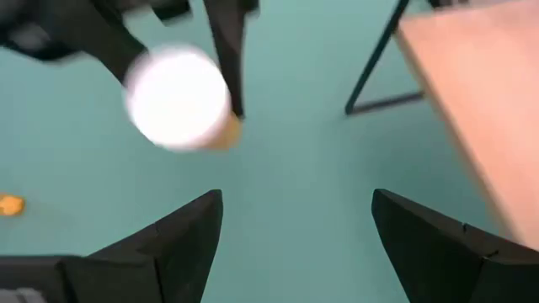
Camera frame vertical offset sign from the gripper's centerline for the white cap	Up.
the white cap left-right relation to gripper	Left.
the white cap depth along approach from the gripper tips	2.5 centimetres.
